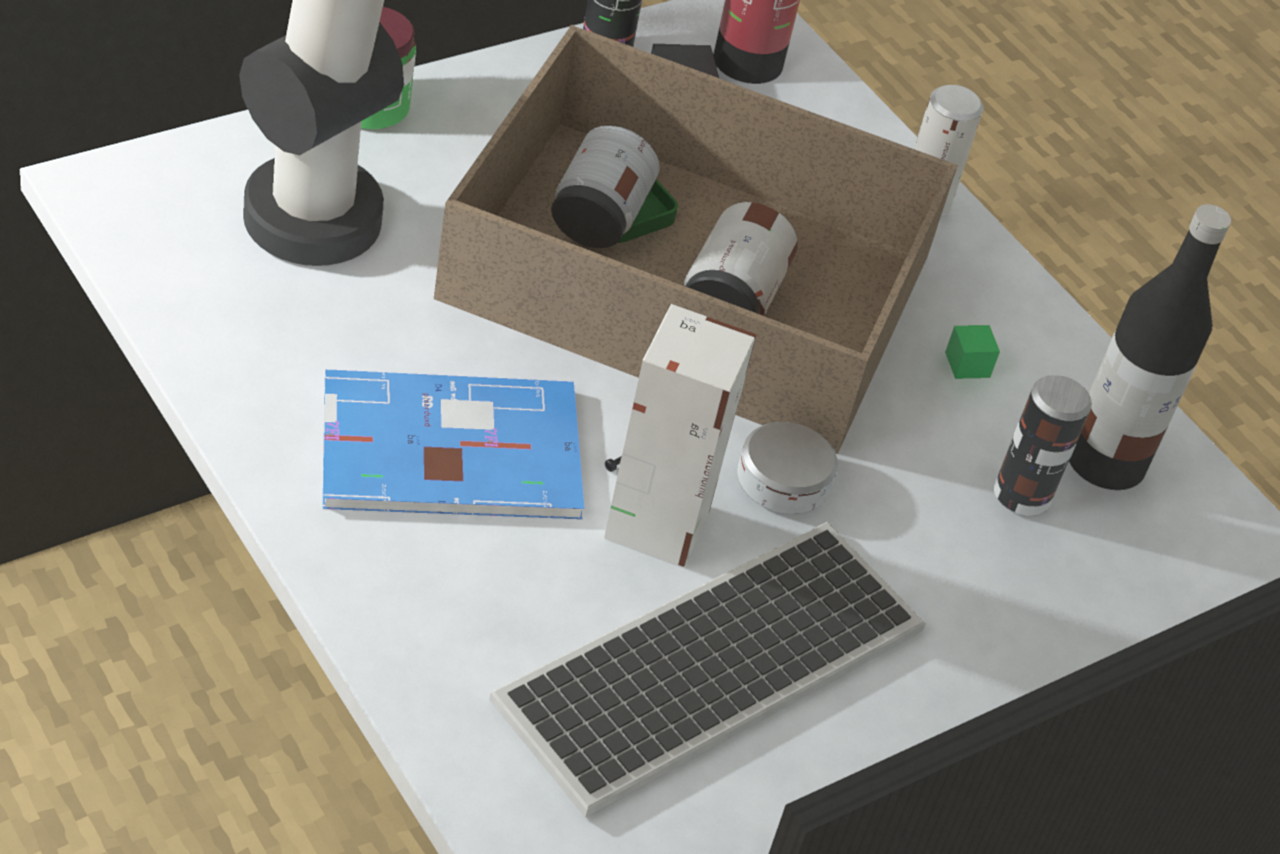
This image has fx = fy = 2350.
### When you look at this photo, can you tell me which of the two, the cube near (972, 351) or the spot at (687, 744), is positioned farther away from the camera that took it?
The cube near (972, 351)

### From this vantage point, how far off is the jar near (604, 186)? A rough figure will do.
About 2.2 m

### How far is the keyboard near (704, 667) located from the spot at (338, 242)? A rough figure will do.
About 0.6 m

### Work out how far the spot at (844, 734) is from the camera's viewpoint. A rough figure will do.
About 1.9 m

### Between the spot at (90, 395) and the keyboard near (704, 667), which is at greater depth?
The spot at (90, 395)

